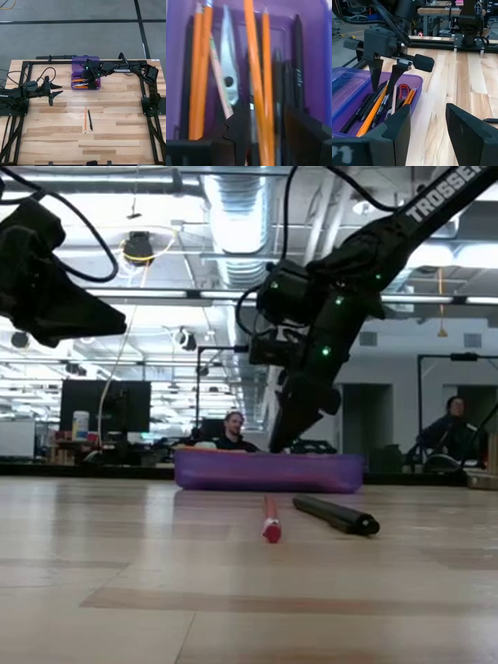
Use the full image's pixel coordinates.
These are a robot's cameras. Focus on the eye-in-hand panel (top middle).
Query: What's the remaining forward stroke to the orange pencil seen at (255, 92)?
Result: Along where the gripper points, the separation between its tips and the orange pencil seen at (255, 92) is 1.8 cm.
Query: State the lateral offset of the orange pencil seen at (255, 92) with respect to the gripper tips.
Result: The left/right displacement of the orange pencil seen at (255, 92) relative to the tool tip is 0.9 cm to the left.
